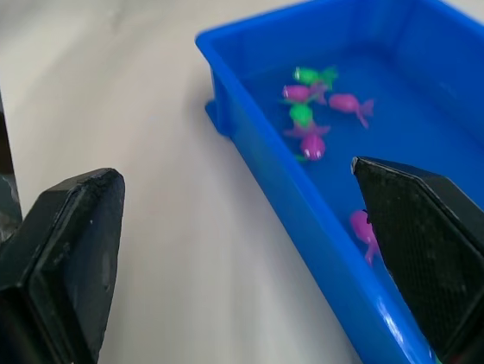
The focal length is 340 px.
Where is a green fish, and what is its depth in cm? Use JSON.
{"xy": [304, 74], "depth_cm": 29.6}
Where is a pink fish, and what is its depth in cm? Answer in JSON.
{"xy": [347, 104], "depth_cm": 27.7}
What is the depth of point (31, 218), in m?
0.06
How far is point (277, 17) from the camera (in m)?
0.27
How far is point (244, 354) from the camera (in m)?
0.20
